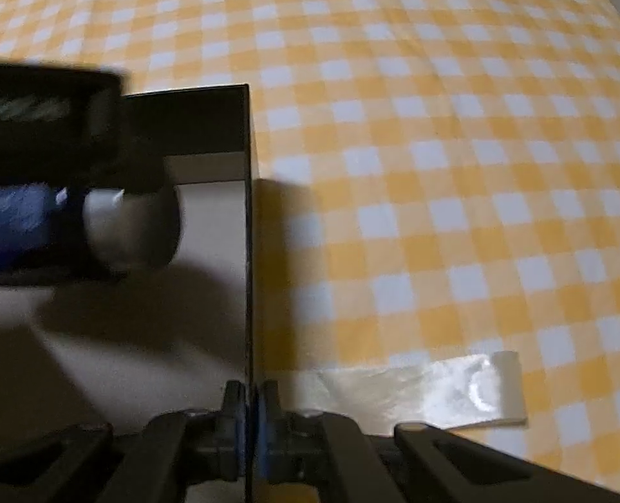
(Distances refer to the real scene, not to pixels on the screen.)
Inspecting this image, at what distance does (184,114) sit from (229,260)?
76 mm

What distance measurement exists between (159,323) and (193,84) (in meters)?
0.167

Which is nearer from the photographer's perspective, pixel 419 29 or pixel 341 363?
pixel 341 363

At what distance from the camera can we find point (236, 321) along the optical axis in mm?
219

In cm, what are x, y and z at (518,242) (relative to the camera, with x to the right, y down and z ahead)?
(11.3, -0.6, 24.2)

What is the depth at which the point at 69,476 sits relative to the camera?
6.2 centimetres

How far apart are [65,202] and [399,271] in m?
0.156

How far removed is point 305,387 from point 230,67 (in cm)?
21.5

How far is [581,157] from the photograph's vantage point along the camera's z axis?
10.71 inches

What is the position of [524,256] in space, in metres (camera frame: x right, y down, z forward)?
(0.115, 0.002, 0.238)

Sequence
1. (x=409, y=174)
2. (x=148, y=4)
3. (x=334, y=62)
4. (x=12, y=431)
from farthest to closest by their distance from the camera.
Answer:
(x=148, y=4) → (x=334, y=62) → (x=409, y=174) → (x=12, y=431)

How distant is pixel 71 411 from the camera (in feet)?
0.640

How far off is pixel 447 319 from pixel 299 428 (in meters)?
0.140

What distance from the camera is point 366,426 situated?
196mm

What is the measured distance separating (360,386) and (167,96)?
15.1 cm

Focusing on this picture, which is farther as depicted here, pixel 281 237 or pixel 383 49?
pixel 383 49

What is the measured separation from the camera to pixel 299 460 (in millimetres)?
90

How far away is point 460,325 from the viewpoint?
0.221 meters

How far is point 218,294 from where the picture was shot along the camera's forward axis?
22.5cm

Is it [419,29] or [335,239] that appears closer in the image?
[335,239]

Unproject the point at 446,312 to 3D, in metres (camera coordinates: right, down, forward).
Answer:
(0.066, 0.029, 0.224)

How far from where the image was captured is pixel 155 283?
0.227m

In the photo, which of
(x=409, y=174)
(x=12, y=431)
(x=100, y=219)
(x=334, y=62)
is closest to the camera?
(x=100, y=219)
